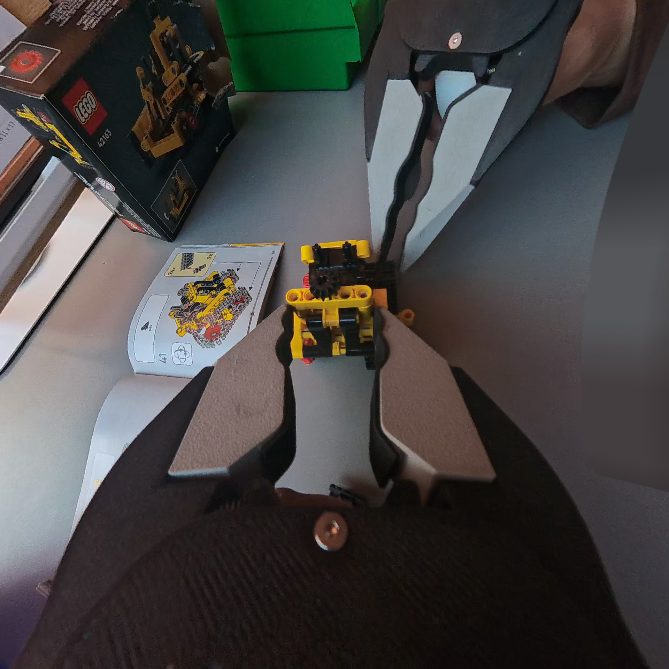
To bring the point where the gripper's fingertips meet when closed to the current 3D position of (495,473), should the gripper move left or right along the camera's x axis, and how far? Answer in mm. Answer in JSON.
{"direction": "right", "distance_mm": 36}

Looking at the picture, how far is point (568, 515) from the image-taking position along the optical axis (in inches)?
2.19

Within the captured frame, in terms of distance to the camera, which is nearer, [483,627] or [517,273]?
[483,627]

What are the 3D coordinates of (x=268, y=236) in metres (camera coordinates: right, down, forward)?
(-0.056, -0.084, 0.241)

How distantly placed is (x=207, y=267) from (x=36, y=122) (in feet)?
0.386

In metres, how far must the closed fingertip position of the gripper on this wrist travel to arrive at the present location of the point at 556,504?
0.117

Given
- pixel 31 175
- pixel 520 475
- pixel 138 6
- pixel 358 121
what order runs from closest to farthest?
pixel 520 475
pixel 138 6
pixel 31 175
pixel 358 121

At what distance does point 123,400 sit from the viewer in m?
0.192

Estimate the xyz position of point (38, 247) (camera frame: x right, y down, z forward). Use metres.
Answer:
(-0.214, -0.063, 0.203)

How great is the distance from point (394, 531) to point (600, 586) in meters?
0.034

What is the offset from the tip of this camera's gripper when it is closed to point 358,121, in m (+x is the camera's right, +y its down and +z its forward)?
(0.023, -0.191, 0.119)

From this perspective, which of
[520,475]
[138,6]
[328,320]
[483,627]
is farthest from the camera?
[138,6]

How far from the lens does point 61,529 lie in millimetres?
184

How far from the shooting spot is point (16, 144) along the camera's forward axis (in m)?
0.198

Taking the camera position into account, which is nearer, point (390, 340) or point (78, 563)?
point (78, 563)

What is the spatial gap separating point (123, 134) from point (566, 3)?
0.248 metres

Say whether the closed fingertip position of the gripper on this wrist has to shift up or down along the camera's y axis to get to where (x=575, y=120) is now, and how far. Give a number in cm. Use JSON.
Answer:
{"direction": "up", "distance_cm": 15.6}

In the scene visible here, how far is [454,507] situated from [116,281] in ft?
1.012

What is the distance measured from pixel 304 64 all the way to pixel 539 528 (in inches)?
15.09

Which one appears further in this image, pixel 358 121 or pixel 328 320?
pixel 358 121

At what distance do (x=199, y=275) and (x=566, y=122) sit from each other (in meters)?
0.319

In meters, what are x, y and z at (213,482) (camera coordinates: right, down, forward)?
(-0.026, 0.032, 0.061)

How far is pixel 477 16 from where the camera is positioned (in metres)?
0.127

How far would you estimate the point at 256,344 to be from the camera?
103mm

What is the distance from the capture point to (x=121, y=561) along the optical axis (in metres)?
0.049

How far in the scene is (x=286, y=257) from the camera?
230 mm

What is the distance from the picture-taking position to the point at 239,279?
21.7 centimetres
